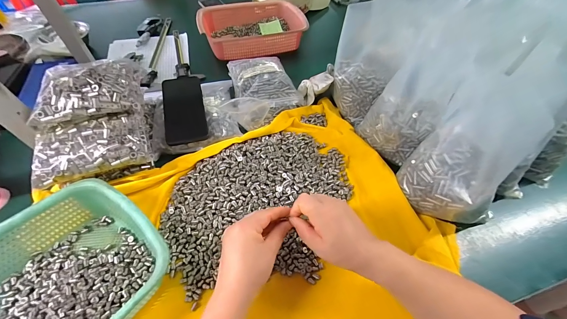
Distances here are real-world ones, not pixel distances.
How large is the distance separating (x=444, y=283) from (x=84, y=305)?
17.00 inches

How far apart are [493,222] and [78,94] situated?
2.259ft

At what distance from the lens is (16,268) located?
1.145 ft

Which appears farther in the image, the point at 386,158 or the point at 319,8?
the point at 319,8

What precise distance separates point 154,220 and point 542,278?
0.585 m

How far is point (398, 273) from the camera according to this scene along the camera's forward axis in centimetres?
28.4

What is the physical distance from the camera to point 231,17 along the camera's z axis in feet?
2.637

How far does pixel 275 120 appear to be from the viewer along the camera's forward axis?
521 mm

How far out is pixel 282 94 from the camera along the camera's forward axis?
549 millimetres

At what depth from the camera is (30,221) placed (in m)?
0.346

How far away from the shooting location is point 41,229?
35.9cm

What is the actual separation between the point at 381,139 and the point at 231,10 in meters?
0.662

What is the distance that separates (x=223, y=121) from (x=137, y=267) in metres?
0.293

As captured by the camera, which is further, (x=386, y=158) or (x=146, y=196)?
(x=386, y=158)

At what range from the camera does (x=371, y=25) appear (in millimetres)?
484

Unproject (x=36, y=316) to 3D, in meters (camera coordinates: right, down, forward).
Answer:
(-0.301, 0.191, 0.301)

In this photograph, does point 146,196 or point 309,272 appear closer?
point 309,272

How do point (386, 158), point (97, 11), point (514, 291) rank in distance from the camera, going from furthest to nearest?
point (97, 11) > point (386, 158) > point (514, 291)

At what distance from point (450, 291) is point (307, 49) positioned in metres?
0.971

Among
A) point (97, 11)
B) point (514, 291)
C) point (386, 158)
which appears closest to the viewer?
point (514, 291)

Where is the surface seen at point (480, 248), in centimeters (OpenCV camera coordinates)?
(30.0, 13.6, 37.7)

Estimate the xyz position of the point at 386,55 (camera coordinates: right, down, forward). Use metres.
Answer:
(0.201, -0.205, 0.486)

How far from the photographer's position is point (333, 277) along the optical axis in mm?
351
